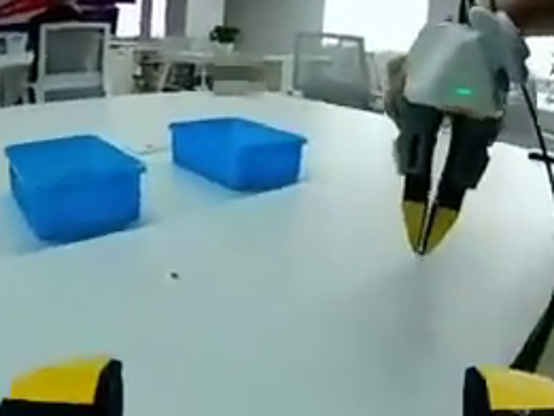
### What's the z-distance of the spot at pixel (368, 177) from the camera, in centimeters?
That's 61.9 centimeters.

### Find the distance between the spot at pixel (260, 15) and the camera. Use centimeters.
Estimated at 504.9 centimeters.

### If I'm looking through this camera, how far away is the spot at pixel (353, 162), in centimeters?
Its depth is about 68.0 centimeters.

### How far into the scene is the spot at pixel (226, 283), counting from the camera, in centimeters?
33.2 centimeters, roughly.

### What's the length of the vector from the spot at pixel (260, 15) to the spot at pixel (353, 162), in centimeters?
Approximately 492.0 centimeters.

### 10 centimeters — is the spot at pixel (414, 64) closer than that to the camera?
no

